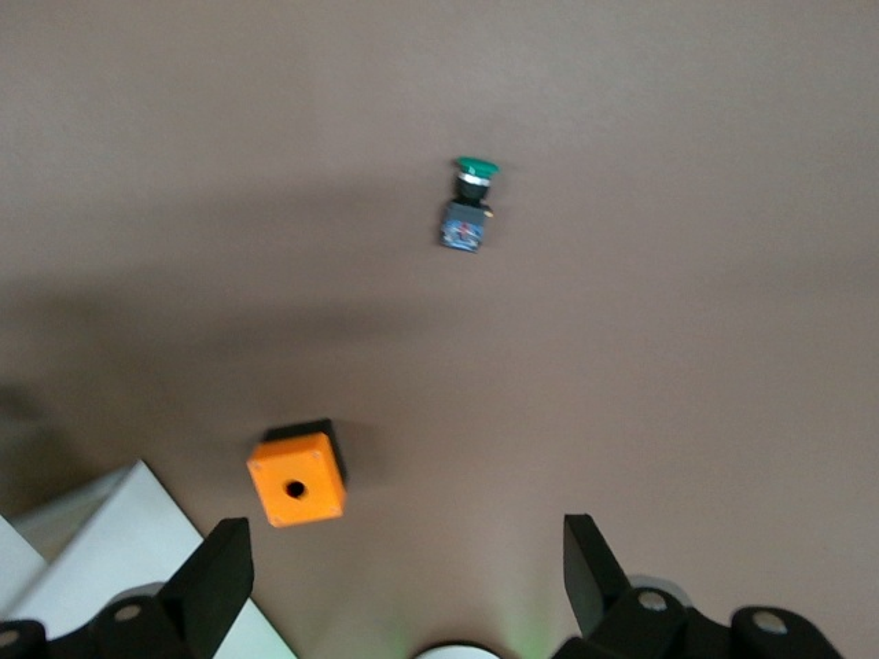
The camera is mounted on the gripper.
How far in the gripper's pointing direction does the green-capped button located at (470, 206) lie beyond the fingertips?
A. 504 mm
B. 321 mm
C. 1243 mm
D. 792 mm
B
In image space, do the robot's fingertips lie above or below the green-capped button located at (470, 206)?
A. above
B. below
B
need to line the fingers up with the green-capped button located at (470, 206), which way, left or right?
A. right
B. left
A
